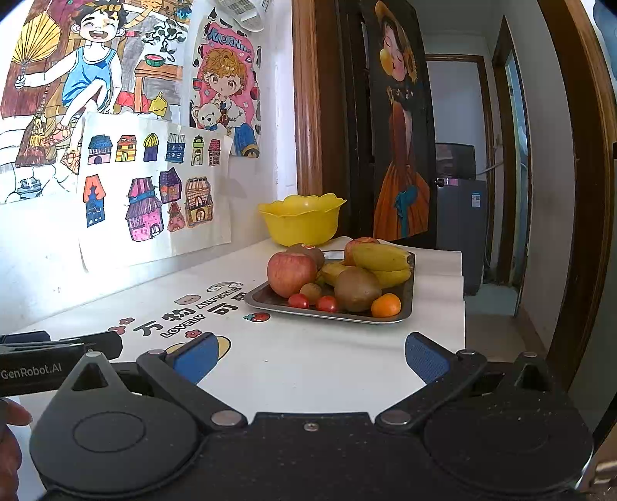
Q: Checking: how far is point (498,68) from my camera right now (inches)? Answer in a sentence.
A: From the viewpoint of this photo, point (498,68) is 65 in away.
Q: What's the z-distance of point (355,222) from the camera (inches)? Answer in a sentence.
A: The range from the camera to point (355,222) is 40 in.
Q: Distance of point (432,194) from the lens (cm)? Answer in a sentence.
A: From the viewpoint of this photo, point (432,194) is 151 cm away.
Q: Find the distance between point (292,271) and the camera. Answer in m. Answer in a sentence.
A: Looking through the camera, point (292,271) is about 0.37 m away.
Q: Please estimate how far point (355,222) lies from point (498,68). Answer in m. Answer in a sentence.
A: Between point (355,222) and point (498,68), the distance is 2.21 m.
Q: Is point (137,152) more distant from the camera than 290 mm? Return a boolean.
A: true
